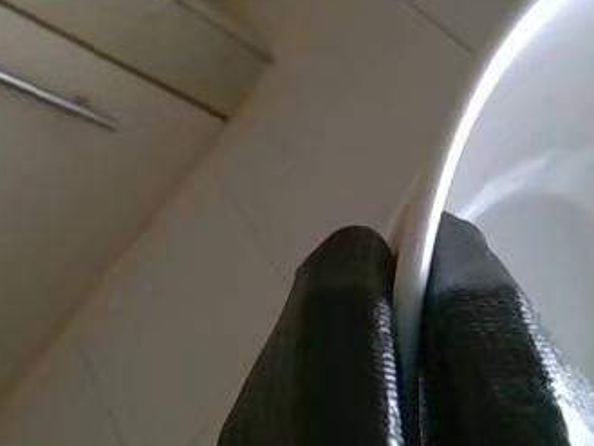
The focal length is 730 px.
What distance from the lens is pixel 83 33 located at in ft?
1.849

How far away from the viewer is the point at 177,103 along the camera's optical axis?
66.2 centimetres

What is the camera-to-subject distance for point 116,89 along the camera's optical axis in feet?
2.018

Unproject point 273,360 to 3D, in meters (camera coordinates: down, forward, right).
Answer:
(0.012, 0.066, -0.002)

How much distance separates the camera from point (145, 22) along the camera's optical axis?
586 mm

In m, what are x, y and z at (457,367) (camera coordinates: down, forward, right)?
(0.013, 0.064, 0.014)

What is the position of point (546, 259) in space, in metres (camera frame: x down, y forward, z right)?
(0.007, 0.141, 0.049)

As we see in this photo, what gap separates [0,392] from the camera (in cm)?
85.0

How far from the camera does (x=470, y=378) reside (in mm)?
62

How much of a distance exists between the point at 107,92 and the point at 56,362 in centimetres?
33.3

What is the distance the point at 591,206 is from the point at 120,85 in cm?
52.4

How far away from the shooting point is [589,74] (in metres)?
0.126

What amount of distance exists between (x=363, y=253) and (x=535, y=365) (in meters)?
0.021

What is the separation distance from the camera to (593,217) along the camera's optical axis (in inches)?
5.73

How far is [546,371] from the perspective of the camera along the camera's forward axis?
62mm
